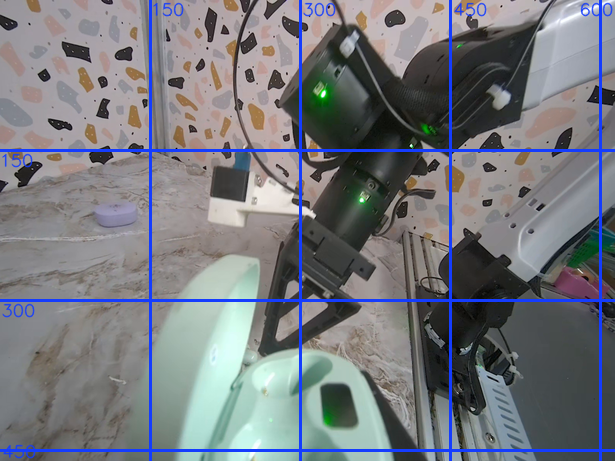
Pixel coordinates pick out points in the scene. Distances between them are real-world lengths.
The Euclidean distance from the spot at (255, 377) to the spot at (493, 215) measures 72 cm.
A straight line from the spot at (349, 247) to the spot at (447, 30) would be 55 cm long.
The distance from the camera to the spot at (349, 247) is 19 cm.
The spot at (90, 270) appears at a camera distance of 34 cm.
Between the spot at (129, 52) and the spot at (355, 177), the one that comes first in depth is the spot at (355, 177).
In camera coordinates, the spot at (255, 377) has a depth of 7 cm.
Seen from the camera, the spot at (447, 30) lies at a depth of 52 cm.
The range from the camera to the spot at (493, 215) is 63 cm.
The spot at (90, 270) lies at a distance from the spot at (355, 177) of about 37 cm.
